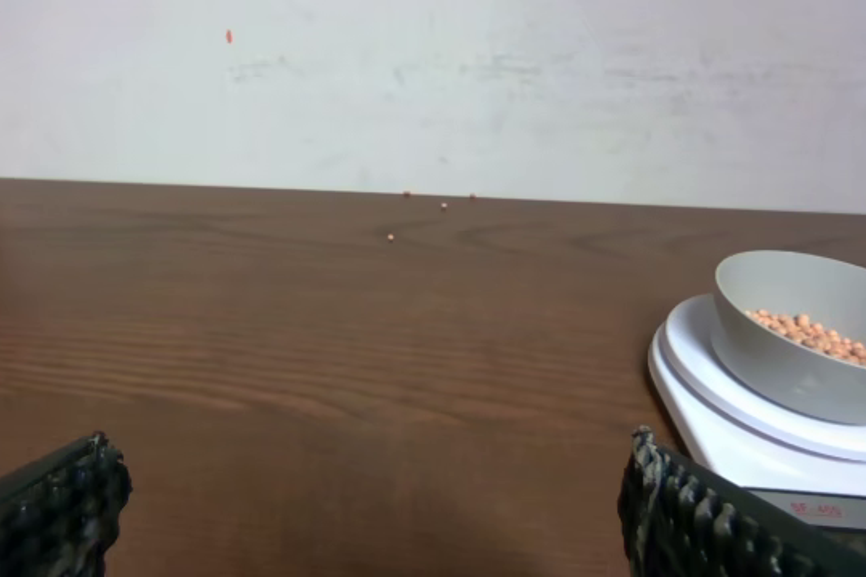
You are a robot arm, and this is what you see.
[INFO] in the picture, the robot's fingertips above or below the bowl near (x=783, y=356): below
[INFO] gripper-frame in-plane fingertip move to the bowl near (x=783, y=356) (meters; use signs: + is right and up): [0.204, -0.072]
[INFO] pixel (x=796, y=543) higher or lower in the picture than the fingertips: lower
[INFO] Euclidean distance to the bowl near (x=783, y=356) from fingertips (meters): 0.262
